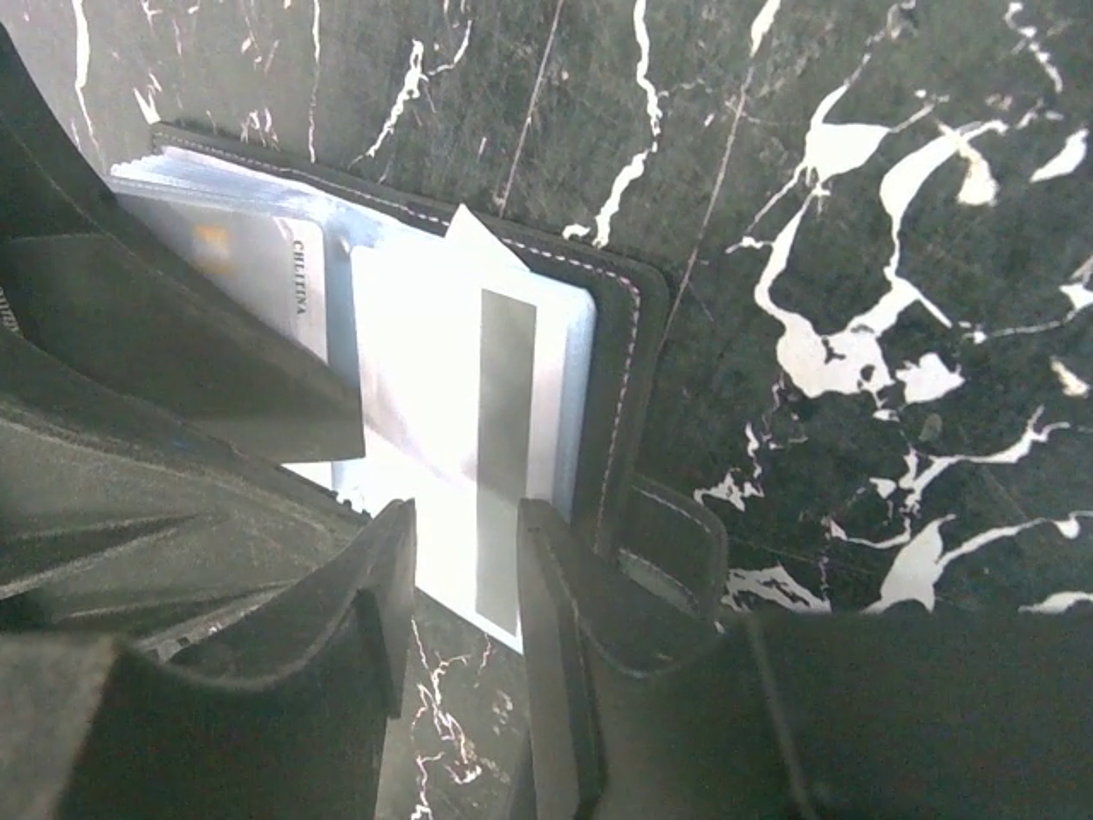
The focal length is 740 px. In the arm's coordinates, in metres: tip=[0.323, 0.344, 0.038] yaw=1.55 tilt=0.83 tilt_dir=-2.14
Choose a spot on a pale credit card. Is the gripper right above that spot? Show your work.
Pale credit card: pixel (262, 282)
Where the gripper would land: (496, 492)
Error right in the picture ~ -0.062 m
Error up in the picture ~ 0.035 m
Picture right, in the arm's axes = (cos(yaw), sin(yaw)) = (cos(1.55), sin(1.55)) = (0.021, 1.000)
Picture up, in the arm's axes = (-sin(yaw), cos(yaw)) = (-1.000, 0.021)
Move = error right * picture right + error up * picture up = -0.062 * (0.021, 1.000) + 0.035 * (-1.000, 0.021) = (-0.036, -0.061) m
Goal = tip + move = (0.323, 0.344) + (-0.036, -0.061) = (0.287, 0.283) m
Distance to move = sqrt((-0.036)**2 + (-0.061)**2) = 0.071 m
Lined up (within 0.02 m)? 0.071 >= 0.02, so no
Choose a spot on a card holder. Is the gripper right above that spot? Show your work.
Card holder: pixel (629, 342)
Where the gripper would land: (496, 492)
Error right in the picture ~ 0.023 m
Error up in the picture ~ 0.037 m
Picture right, in the arm's axes = (cos(yaw), sin(yaw)) = (cos(1.55), sin(1.55)) = (0.021, 1.000)
Picture up, in the arm's axes = (-sin(yaw), cos(yaw)) = (-1.000, 0.021)
Move = error right * picture right + error up * picture up = 0.023 * (0.021, 1.000) + 0.037 * (-1.000, 0.021) = (-0.037, 0.024) m
Goal = tip + move = (0.323, 0.344) + (-0.037, 0.024) = (0.286, 0.368) m
Distance to move = sqrt((-0.037)**2 + 0.024**2) = 0.044 m
Lined up (within 0.02 m)? 0.044 >= 0.02, so no
